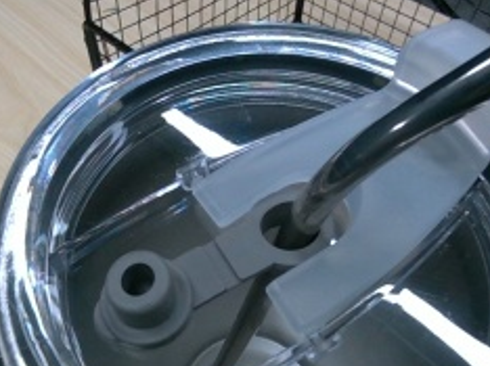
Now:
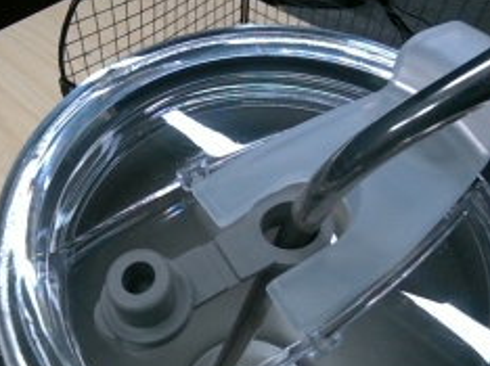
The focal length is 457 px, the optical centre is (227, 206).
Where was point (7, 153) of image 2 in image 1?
[17, 121]
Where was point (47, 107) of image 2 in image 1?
[65, 68]
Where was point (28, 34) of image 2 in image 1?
out of view
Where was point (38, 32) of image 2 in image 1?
out of view
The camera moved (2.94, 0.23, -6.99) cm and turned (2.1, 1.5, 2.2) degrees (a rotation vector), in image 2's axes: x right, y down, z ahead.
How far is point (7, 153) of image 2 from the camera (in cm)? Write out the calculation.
Same point in image 1: (17, 121)
Lens distortion: small
Without the rotation = (17, 121) rotated by (-2.1, -1.5, -2.2) degrees = (1, 146)
Parallax in y = 146 - 153 = -7 px, too small to triangulate
Depth ~ 40.5 cm
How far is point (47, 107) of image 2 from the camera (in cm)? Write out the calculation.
Same point in image 1: (65, 68)
Lens distortion: small
Without the rotation = (65, 68) rotated by (-2.1, -1.5, -2.2) degrees = (48, 91)
Parallax in y = 91 - 107 = -16 px
Pixels from centre = 91 - 206 = -115 px
Depth = (focal length * move down - pixels from centre * move ahead) / parallax = (457 * 0.23 - (-115) * (-6.99)) / (-16) = (105.11 - 803.85) / (-16) = -698.74 / (-16) = 43.7 cm
